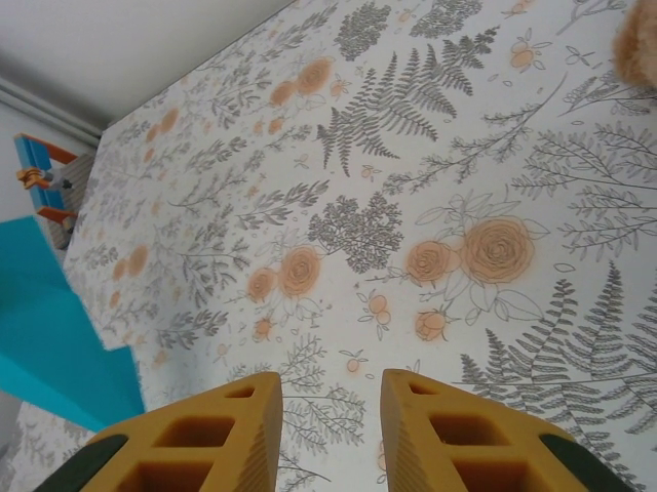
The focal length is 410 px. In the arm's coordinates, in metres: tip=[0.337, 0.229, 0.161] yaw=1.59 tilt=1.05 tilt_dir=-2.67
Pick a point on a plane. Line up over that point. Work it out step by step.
Plane: pixel (51, 337)
Going straight down, the gripper lands at: (512, 411)
Gap right in the image ≈ -0.252 m
Gap up in the image ≈ 0.049 m
Image right, in the arm's axes = (cos(yaw), sin(yaw)) = (cos(1.59), sin(1.59)) = (-0.019, 1.000)
Image up, in the arm's axes = (-sin(yaw), cos(yaw)) = (-1.000, -0.019)
Move = gap right * image right + gap up * image up = -0.252 * (-0.019, 1.000) + 0.049 * (-1.000, -0.019) = (-0.044, -0.253) m
New position = tip + move = (0.337, 0.229) + (-0.044, -0.253) = (0.293, -0.024) m
Length of the move = sqrt((-0.044)^2 + (-0.253)^2) = 0.257 m
Lined up to begin with (within 0.02 m)? 0.257 >= 0.02, so no
